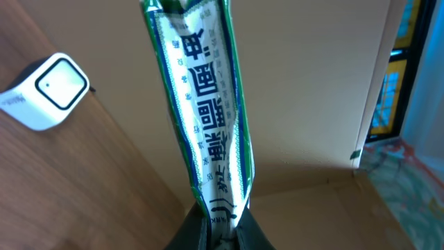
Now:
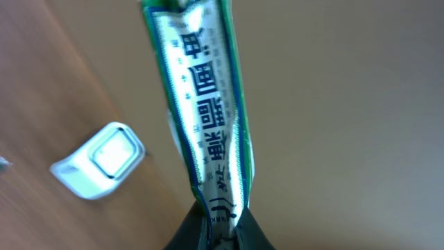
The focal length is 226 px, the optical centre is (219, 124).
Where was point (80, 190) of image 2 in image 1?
[28, 122]
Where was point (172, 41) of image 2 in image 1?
moved
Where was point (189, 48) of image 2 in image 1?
moved
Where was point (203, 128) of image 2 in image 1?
moved
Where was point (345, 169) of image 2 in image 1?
[272, 99]
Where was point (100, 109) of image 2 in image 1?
[33, 39]
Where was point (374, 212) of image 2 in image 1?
[290, 132]
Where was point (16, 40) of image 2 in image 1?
out of view
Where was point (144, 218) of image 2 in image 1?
[98, 149]
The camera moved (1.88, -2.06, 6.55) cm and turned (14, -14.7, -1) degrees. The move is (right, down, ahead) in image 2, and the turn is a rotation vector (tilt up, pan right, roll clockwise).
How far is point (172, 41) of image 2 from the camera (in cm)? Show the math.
Match in image 1: it moved, so can't triangulate
Depth by eye ≈ 6.6 cm
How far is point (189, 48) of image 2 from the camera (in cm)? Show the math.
Match in image 1: it moved, so can't triangulate
Depth by eye ≈ 6.7 cm
